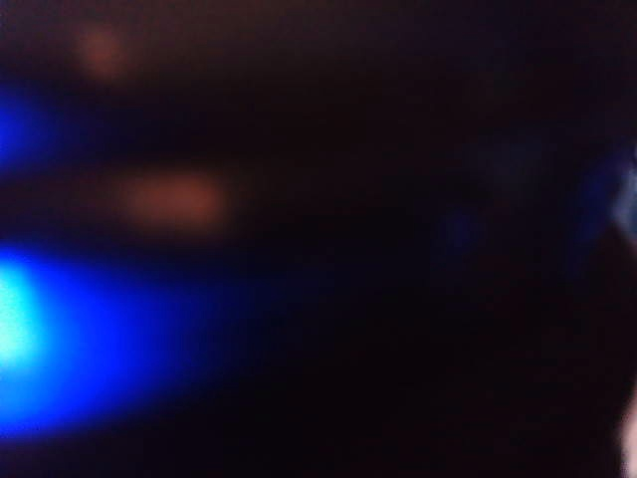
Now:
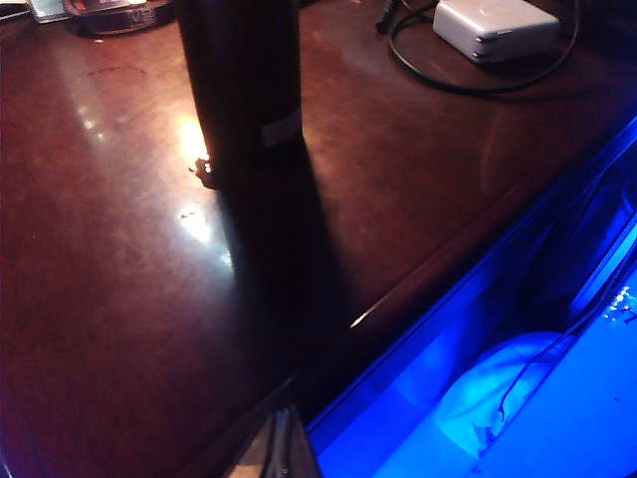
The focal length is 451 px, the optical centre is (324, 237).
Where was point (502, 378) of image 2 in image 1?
out of view
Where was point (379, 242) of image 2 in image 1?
out of view
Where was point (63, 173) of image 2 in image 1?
out of view
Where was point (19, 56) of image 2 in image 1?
out of view
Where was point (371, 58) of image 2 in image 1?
out of view
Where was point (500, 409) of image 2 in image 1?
out of view
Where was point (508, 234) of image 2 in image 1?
out of view
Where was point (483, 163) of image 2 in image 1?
out of view
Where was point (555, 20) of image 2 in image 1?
out of view
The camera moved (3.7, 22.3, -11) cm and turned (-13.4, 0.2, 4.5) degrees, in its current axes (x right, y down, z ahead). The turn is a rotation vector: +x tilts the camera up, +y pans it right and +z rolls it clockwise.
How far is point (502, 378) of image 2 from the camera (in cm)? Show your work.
Match in image 1: out of view, so can't triangulate
Depth: about 80.2 cm
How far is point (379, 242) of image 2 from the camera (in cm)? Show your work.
Match in image 1: out of view, so can't triangulate
Depth: about 23.8 cm
